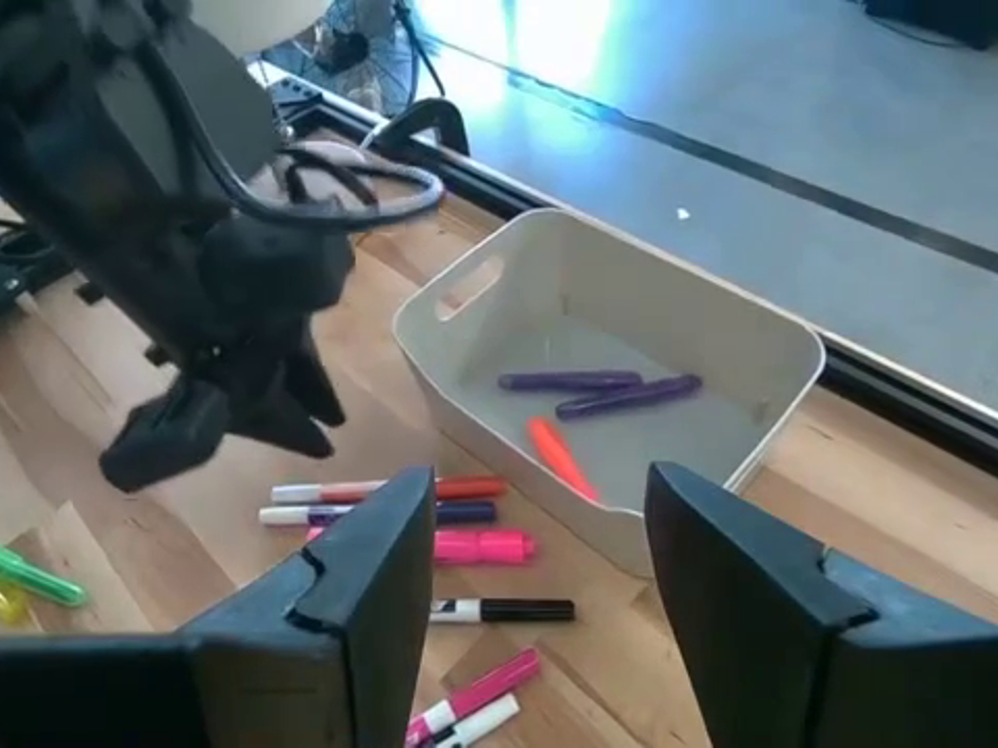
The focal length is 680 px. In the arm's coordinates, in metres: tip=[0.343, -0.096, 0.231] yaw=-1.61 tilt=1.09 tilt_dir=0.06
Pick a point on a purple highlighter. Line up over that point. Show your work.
Purple highlighter: pixel (664, 391)
Spot straight below the gripper: below the picture
Gap right in the picture ≈ 0.056 m
Gap up in the picture ≈ 0.203 m
Picture right, in the arm's axes = (cos(yaw), sin(yaw)) = (cos(-1.61), sin(-1.61)) = (-0.039, -0.999)
Picture up, in the arm's axes = (-sin(yaw), cos(yaw)) = (0.999, -0.039)
Move = gap right * picture right + gap up * picture up = 0.056 * (-0.039, -0.999) + 0.203 * (0.999, -0.039) = (0.201, -0.064) m
Target = tip + move = (0.343, -0.096) + (0.201, -0.064) = (0.544, -0.160) m
Length of the move = sqrt(0.201^2 + (-0.064)^2) = 0.211 m
Already lined up (within 0.02 m)? 0.211 >= 0.02, so no
